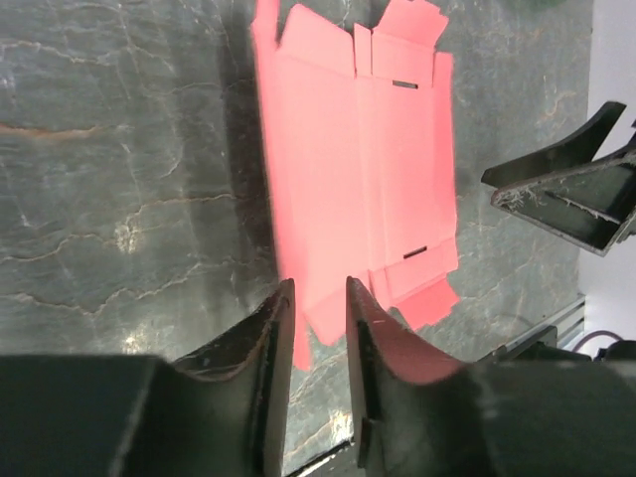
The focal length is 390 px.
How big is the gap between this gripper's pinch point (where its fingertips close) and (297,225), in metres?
0.07

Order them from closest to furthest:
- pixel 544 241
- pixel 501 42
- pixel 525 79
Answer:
1. pixel 501 42
2. pixel 525 79
3. pixel 544 241

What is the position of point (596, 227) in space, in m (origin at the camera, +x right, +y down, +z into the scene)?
(0.187, -0.008, 0.265)

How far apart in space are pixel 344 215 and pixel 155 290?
115 millimetres

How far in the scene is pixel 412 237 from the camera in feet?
0.96

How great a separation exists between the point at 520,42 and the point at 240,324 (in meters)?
0.47

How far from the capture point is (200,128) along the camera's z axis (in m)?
0.17

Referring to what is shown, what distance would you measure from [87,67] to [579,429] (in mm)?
174

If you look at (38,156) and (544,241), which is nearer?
(38,156)

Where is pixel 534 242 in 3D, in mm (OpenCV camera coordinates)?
(270, 5, 498)

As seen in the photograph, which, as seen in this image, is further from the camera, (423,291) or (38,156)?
(423,291)

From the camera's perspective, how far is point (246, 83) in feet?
0.62

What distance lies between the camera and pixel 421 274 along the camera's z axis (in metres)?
0.30

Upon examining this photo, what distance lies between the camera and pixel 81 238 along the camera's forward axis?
0.474ft

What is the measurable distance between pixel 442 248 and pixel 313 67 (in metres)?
0.19

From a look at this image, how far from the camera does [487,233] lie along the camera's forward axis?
1.301 feet

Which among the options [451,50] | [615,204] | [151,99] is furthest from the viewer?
[451,50]

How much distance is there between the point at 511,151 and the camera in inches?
16.79

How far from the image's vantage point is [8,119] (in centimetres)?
12.8

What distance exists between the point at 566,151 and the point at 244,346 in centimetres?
35.3

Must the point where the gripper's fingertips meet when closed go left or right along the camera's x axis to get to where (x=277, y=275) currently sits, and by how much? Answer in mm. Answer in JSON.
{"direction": "left", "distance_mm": 23}

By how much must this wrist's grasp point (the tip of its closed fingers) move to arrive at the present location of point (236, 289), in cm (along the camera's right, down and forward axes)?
(-4.1, 0.5, 4.4)

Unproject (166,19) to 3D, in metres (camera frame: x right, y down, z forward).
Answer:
(-0.066, -0.092, 0.161)

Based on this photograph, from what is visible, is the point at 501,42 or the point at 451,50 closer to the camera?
the point at 451,50

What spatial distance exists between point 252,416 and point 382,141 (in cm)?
22.1

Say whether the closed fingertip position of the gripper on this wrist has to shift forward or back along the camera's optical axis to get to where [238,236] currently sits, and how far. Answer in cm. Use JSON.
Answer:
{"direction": "forward", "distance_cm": 4.3}

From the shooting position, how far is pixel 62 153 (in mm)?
139
